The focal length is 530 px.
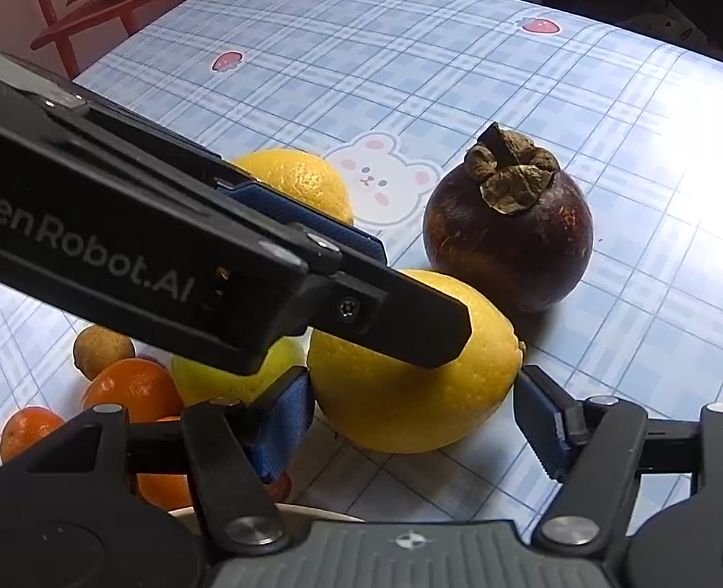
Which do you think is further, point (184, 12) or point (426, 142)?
point (184, 12)

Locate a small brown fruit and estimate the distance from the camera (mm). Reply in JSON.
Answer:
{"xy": [102, 349], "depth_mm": 206}

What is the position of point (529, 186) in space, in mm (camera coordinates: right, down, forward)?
(51, -33, 158)

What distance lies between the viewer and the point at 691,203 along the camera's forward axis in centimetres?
20.4

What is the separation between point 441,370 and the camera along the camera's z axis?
126 mm

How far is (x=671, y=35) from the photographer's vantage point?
0.916 meters

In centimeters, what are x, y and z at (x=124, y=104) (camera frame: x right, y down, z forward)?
(-18.6, -14.1, 37.0)

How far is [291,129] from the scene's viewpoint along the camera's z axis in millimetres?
296

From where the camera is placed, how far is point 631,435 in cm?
8.1

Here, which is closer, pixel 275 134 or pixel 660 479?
pixel 660 479

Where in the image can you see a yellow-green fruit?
(224, 381)

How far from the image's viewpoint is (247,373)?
0.080 m

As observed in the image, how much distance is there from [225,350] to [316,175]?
131 millimetres

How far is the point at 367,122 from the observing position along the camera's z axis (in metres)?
0.283

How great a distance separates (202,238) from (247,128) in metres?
0.260

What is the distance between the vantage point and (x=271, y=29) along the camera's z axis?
381mm

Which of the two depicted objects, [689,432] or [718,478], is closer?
[718,478]

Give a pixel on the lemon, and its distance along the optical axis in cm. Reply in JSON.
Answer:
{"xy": [415, 395], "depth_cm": 12.6}

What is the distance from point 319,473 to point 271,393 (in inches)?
3.14

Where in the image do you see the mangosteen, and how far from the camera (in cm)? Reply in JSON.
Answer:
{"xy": [509, 243], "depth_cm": 16.0}

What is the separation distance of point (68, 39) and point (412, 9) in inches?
27.47
